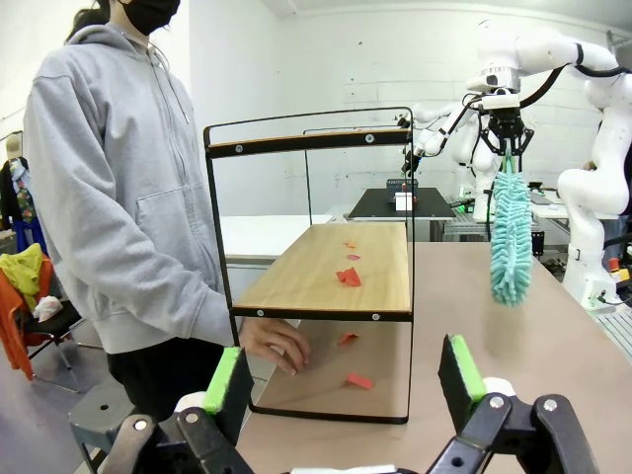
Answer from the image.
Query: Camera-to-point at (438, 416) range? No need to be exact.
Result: approximately 40 centimeters
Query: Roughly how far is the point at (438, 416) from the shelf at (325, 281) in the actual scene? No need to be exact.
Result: approximately 23 centimeters
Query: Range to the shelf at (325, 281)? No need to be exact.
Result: approximately 44 centimeters
